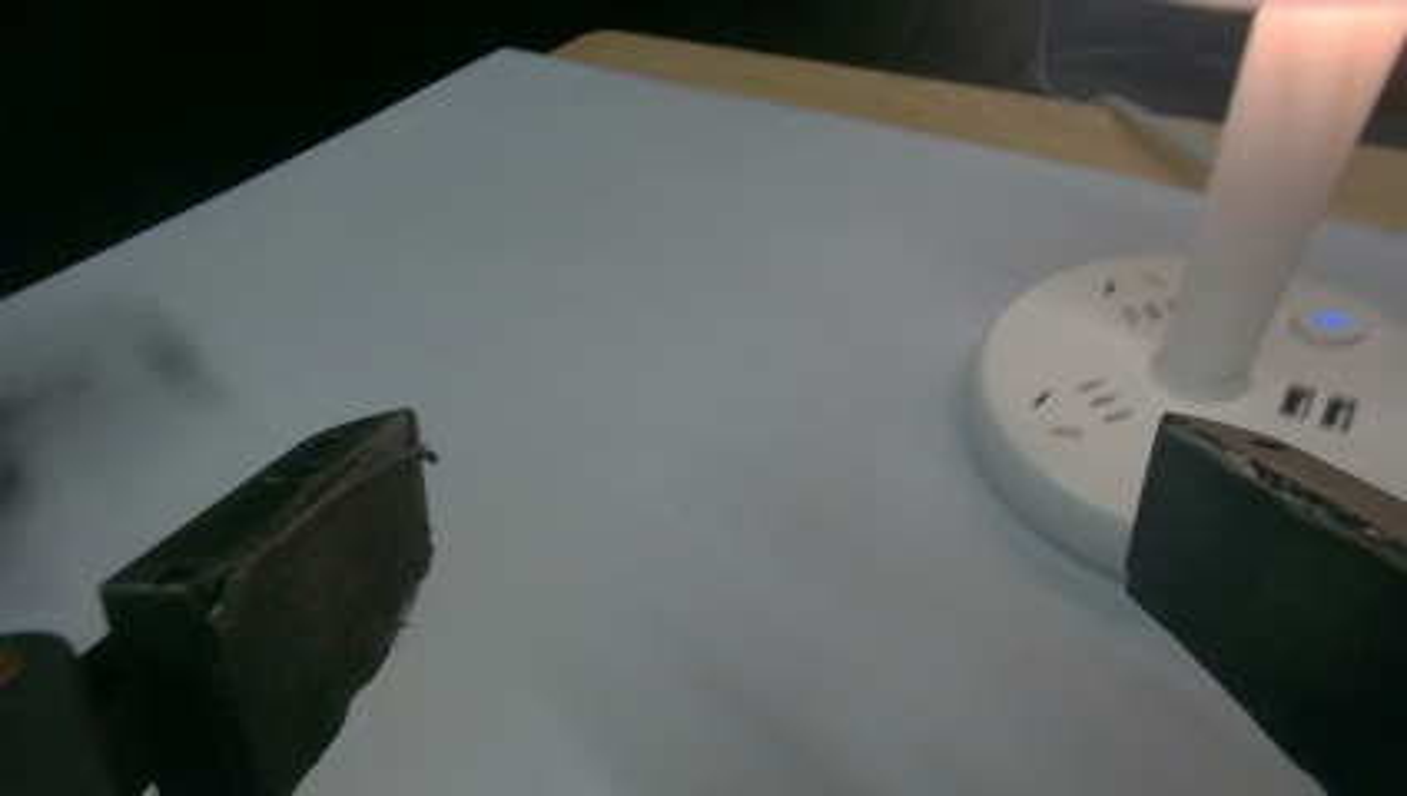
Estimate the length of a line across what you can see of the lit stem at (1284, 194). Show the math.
True size ≈ 2.4 cm
Endpoints: (1216, 163), (1321, 212)
Apparent size = √((1321 - 1216)² + (212 - 163)²) = 116 px
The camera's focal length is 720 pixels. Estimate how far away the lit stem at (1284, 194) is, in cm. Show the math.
Distance from the camera = focal length × true size / apparent size = 720 × 2.4 / 116 = 14.9 cm
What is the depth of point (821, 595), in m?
0.21
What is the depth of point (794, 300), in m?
0.31
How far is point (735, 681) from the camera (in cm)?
19.7
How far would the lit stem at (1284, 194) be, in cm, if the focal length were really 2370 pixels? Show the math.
Distance from the camera = focal length × true size / apparent size = 2370 × 2.4 / 116 = 49.0 cm
